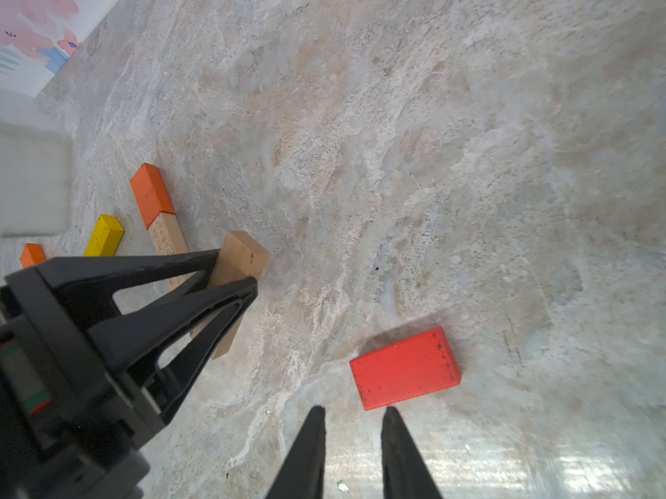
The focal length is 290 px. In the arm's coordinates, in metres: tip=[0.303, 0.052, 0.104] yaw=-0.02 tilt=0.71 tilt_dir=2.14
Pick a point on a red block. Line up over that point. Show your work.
Red block: pixel (410, 370)
Where the gripper would land: (417, 366)
Gap right in the picture ≈ -0.004 m
Gap up in the picture ≈ -0.003 m
Picture right, in the arm's axes = (cos(yaw), sin(yaw)) = (cos(-0.02), sin(-0.02)) = (1.000, -0.020)
Picture up, in the arm's axes = (-sin(yaw), cos(yaw)) = (0.020, 1.000)
Move = gap right * picture right + gap up * picture up = -0.004 * (1.000, -0.020) + (-0.003) * (0.020, 1.000) = (-0.004, -0.003) m
Target = tip + move = (0.303, 0.052) + (-0.004, -0.003) = (0.299, 0.049) m
Length of the move = sqrt((-0.004)^2 + (-0.003)^2) = 0.005 m
Lined up to begin with (within 0.02 m)? 0.005 < 0.02, so yes
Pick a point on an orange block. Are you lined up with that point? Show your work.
Orange block: pixel (146, 183)
Where the gripper would land: (417, 366)
Gap right in the picture ≈ -0.271 m
Gap up in the picture ≈ 0.139 m
Picture right, in the arm's axes = (cos(yaw), sin(yaw)) = (cos(-0.02), sin(-0.02)) = (1.000, -0.020)
Picture up, in the arm's axes = (-sin(yaw), cos(yaw)) = (0.020, 1.000)
Move = gap right * picture right + gap up * picture up = -0.271 * (1.000, -0.020) + 0.139 * (0.020, 1.000) = (-0.268, 0.144) m
Target = tip + move = (0.303, 0.052) + (-0.268, 0.144) = (0.035, 0.196) m
Length of the move = sqrt((-0.268)^2 + 0.144^2) = 0.304 m
Lined up (within 0.02 m)? 0.304 >= 0.02, so no
